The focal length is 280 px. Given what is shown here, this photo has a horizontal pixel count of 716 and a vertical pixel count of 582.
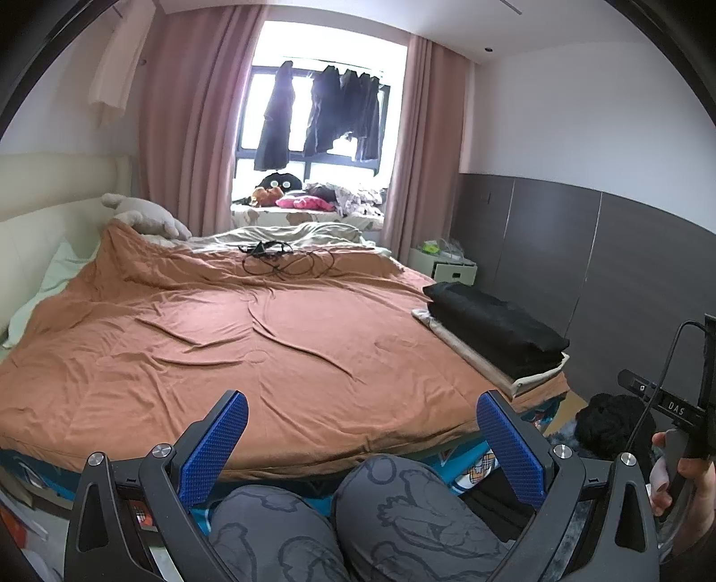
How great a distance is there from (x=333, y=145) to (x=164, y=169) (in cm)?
134.2

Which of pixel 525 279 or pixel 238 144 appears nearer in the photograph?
pixel 525 279

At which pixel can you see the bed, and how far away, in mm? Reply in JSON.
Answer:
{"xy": [269, 349], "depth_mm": 605}

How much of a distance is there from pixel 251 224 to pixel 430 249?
1317 millimetres

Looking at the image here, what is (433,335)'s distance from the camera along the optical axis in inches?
30.62

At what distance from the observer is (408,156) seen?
5.914 feet

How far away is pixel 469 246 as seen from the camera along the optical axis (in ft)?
6.831

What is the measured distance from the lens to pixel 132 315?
63.9cm

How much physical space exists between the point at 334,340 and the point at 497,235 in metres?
1.680

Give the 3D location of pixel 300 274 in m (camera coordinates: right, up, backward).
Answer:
(-0.241, 0.151, -1.093)

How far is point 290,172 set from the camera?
94.41 inches

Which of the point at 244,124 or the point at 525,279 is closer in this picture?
the point at 525,279

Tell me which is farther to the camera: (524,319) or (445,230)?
(445,230)

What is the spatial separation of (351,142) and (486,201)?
137.9cm

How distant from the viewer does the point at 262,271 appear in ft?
3.424

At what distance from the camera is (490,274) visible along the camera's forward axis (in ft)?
6.234

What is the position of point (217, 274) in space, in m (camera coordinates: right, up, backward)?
(-0.549, 0.143, -0.951)

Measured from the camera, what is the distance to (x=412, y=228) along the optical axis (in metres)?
2.049
